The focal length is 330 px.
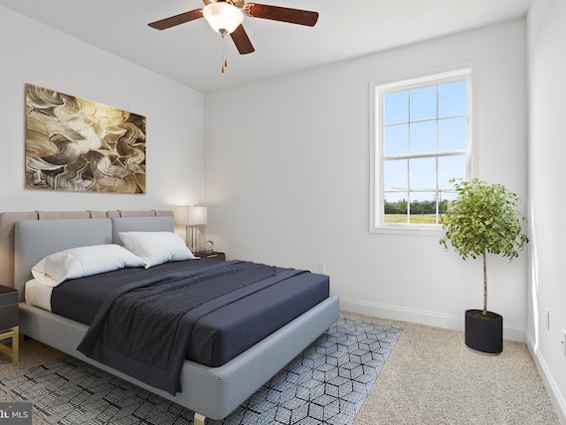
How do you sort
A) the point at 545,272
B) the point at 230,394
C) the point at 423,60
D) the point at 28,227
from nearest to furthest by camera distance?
1. the point at 230,394
2. the point at 545,272
3. the point at 28,227
4. the point at 423,60

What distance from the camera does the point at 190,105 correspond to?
468cm

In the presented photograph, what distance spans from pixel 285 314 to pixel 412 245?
1787mm

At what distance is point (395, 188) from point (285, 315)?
2.09 m

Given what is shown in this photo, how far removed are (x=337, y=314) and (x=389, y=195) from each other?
1486 millimetres

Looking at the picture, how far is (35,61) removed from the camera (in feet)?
9.89

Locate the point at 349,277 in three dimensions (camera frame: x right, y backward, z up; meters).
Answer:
(0.77, -3.76, -0.75)

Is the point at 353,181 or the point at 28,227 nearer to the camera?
the point at 28,227

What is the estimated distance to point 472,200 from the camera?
2.71 meters

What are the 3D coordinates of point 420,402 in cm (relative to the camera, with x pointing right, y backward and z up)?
(85, -203, -118)

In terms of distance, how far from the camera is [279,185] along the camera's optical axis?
4.23 metres

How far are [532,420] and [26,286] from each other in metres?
3.78

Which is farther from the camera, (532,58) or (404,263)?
(404,263)

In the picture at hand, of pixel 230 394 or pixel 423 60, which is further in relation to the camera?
pixel 423 60

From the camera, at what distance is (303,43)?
11.1ft

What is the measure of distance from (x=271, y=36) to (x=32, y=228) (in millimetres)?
2830

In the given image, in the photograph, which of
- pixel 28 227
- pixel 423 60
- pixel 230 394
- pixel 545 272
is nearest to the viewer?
pixel 230 394

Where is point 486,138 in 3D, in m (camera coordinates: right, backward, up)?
(1.92, -3.07, 0.69)

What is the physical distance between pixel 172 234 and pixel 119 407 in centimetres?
204

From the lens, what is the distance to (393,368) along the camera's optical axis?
2447 mm

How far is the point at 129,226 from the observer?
3.63 meters

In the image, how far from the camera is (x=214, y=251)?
4777 millimetres

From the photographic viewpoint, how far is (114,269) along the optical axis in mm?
2951
